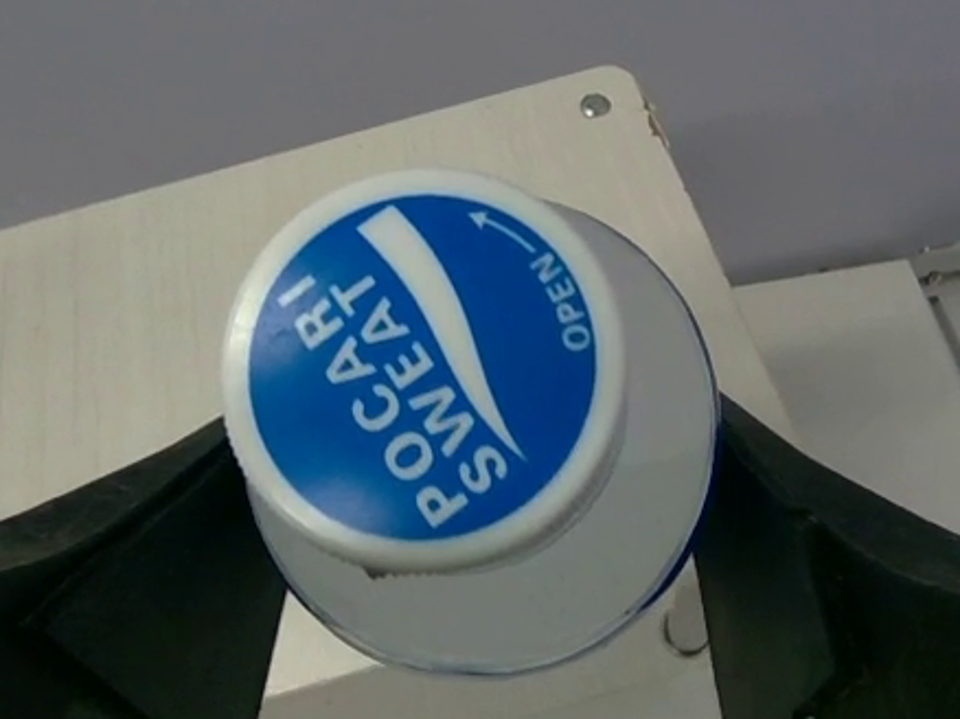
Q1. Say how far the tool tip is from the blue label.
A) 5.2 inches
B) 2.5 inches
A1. B)

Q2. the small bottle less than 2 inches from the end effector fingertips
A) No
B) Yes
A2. A)

